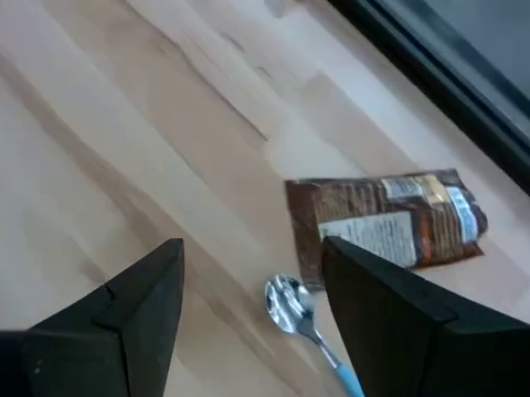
Measured directly from the gripper's fingertips, is the brown spice packet seen at [411, 216] more than 10 inches away? -> no
On screen, is the brown spice packet seen at [411, 216] positioned down or up compared with the metal spoon seen at [288, 299]? -> up
Tell me: right or left, which direction moves the gripper toward the metal spoon seen at [288, 299]? -> right
Is 2 inches of forward travel enough to carry the fingertips beyond the point where they line up with the metal spoon seen at [288, 299]? -> no
